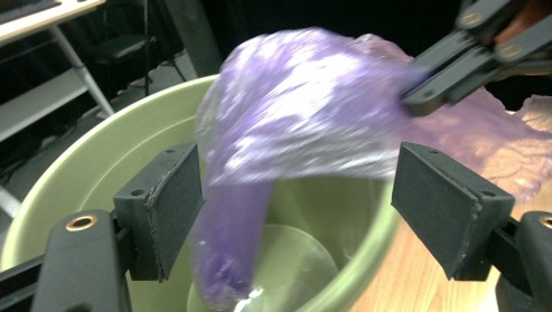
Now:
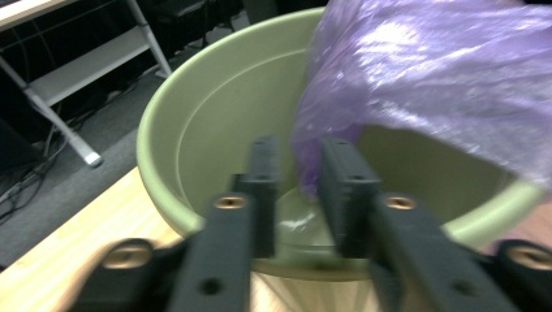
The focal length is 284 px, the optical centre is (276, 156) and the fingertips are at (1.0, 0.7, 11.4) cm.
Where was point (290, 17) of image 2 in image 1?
[193, 83]
